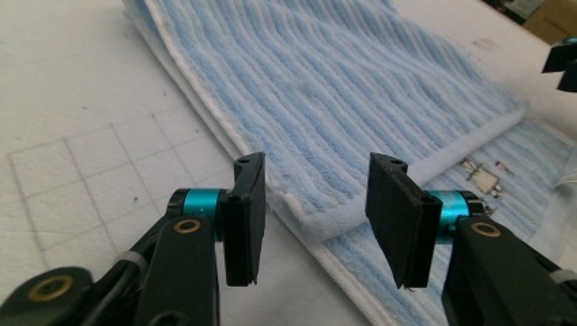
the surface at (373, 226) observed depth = 102 millimeters
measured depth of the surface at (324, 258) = 133 millimeters
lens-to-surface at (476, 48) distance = 342 millimeters
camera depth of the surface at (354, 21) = 273 millimeters
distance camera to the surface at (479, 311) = 62 millimeters
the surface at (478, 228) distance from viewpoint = 68 millimeters
